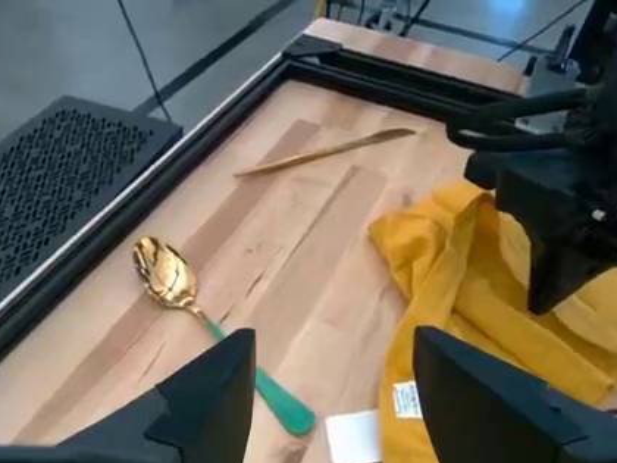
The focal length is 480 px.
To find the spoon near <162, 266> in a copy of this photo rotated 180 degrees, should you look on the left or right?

Right

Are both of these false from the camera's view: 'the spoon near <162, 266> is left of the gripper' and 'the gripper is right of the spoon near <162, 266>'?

No

